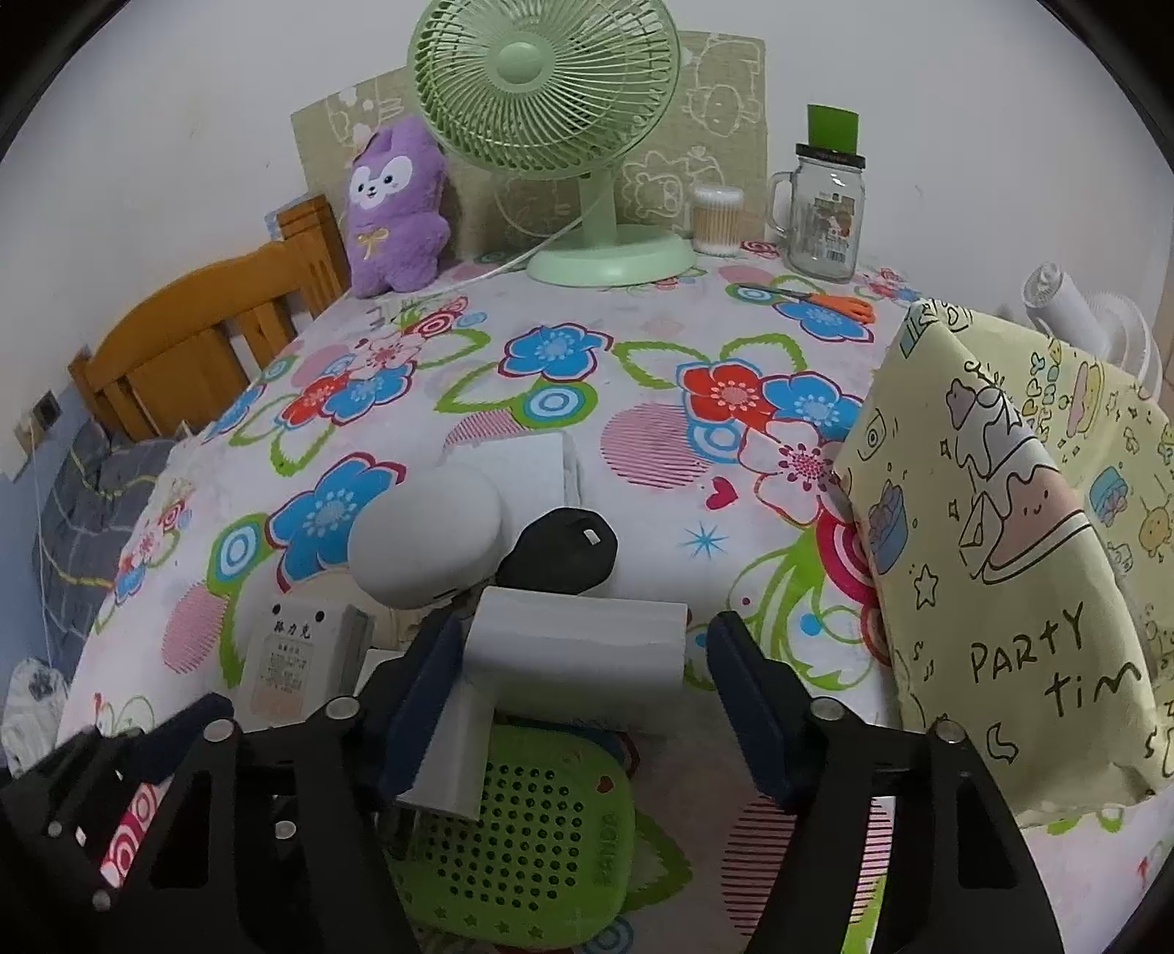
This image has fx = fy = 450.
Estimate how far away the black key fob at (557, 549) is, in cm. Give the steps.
Real size ≈ 3.2 cm
Endpoints: (515, 546), (616, 555)
Size in the image = √((616 − 515)² + (555 − 546)²) = 101 px
Depth = focal length × real size / size in the image = 450 × 3.2 / 101 = 14.3 cm
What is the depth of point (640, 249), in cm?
38.2
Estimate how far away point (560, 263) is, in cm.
38.3
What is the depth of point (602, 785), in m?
0.11
